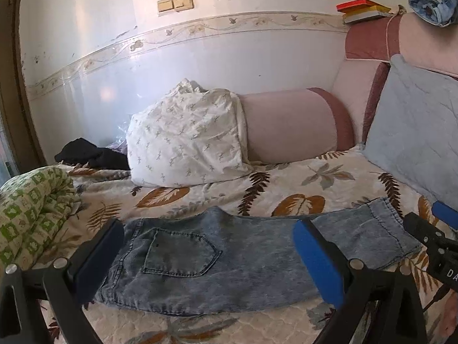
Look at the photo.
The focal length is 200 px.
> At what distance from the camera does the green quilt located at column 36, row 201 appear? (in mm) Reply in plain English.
The distance between the lens and the green quilt located at column 36, row 201 is 375 mm.
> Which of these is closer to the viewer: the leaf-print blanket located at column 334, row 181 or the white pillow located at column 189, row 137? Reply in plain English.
Of the leaf-print blanket located at column 334, row 181 and the white pillow located at column 189, row 137, the shallower in depth is the leaf-print blanket.
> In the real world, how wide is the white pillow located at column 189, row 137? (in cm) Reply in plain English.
The real-world width of the white pillow located at column 189, row 137 is close to 40.6 cm.
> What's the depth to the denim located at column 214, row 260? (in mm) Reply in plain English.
Measured from the camera, the denim located at column 214, row 260 is 314 mm away.
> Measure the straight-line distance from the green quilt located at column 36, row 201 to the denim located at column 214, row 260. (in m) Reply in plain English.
The estimated distance from the denim located at column 214, row 260 to the green quilt located at column 36, row 201 is 0.456 m.
